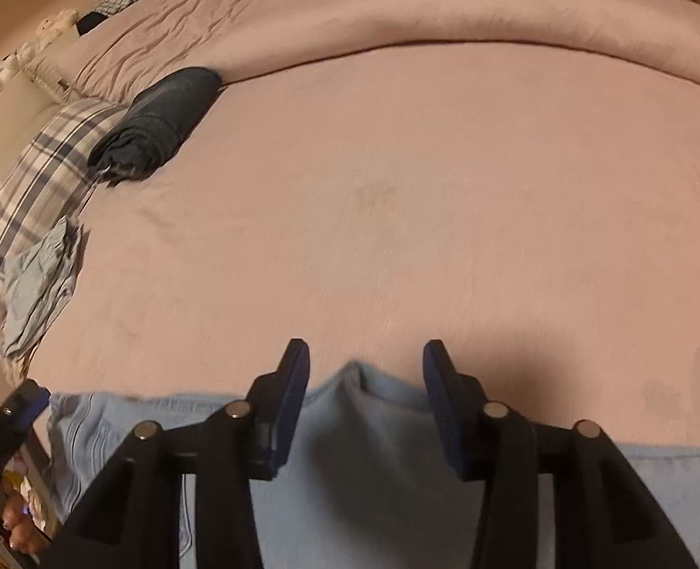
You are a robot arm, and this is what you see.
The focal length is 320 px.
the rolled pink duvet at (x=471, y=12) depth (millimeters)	297
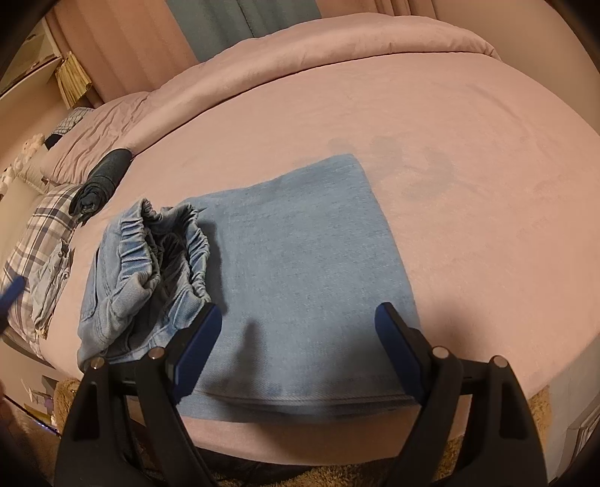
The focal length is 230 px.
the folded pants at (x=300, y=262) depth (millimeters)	156
